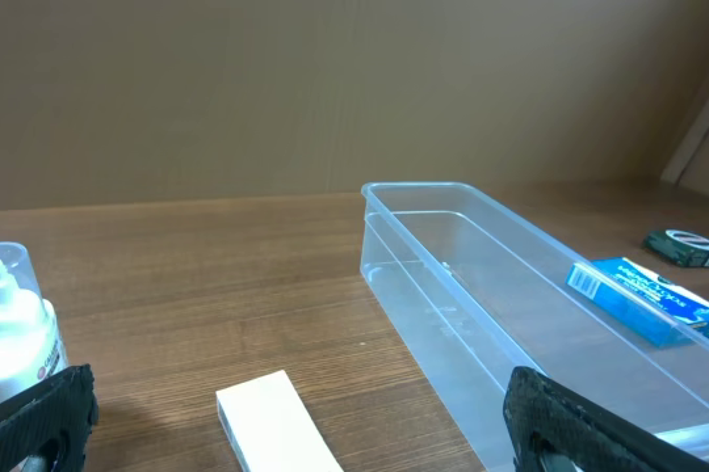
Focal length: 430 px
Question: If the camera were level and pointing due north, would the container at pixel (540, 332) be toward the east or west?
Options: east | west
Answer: east

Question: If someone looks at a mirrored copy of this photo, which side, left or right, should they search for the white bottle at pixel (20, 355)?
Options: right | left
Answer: right

